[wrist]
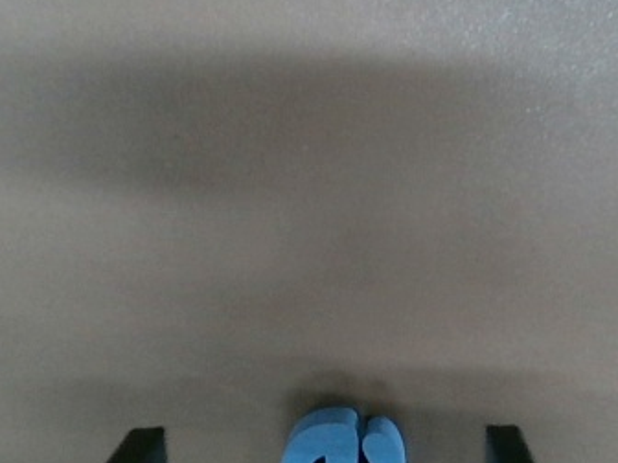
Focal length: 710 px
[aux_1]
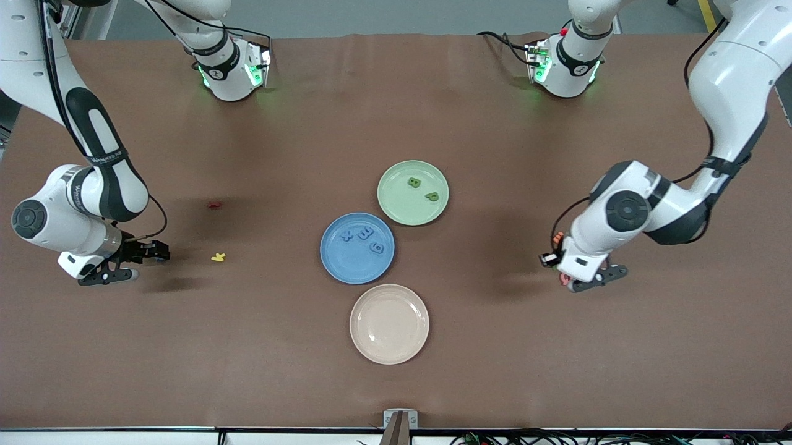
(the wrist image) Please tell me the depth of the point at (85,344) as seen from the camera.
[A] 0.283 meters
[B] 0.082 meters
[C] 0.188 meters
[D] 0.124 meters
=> [C] 0.188 meters
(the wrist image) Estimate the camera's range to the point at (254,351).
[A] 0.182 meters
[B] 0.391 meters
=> [A] 0.182 meters
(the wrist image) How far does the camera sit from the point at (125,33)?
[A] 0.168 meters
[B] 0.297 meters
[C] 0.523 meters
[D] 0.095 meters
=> [A] 0.168 meters
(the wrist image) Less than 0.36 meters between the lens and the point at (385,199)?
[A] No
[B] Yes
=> [B] Yes
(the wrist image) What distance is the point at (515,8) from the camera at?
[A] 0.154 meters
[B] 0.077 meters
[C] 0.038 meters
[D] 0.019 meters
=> [A] 0.154 meters
